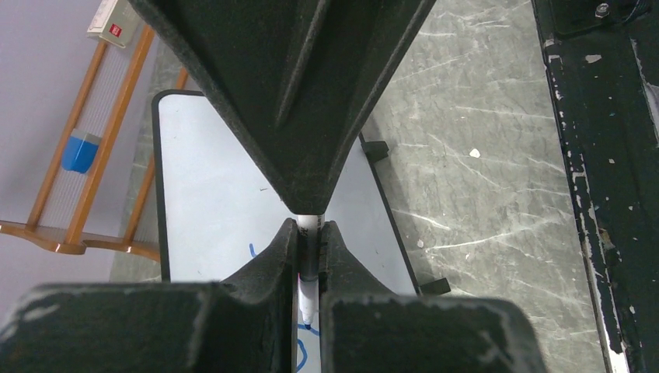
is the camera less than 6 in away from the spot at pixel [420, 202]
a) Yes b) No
b
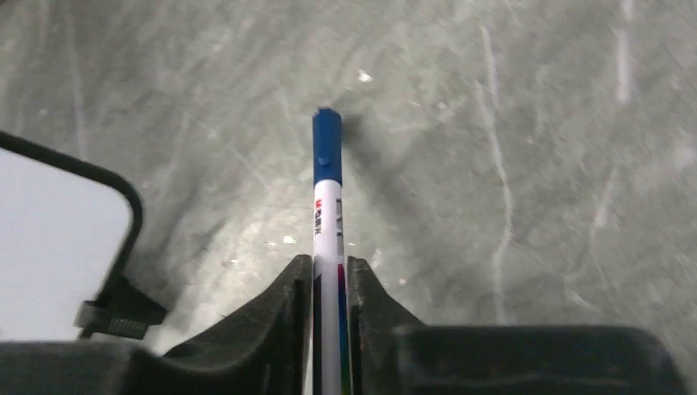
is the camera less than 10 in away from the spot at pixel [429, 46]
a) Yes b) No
a
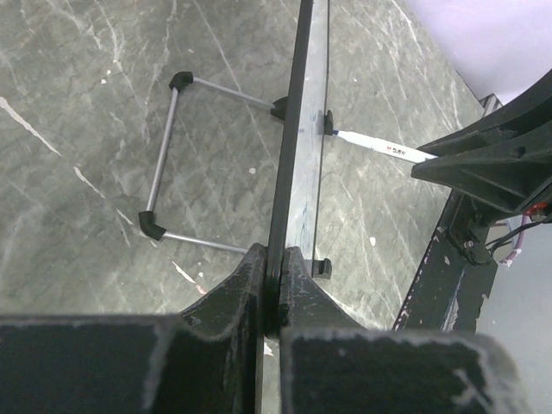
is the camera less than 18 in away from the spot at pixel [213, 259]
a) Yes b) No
a
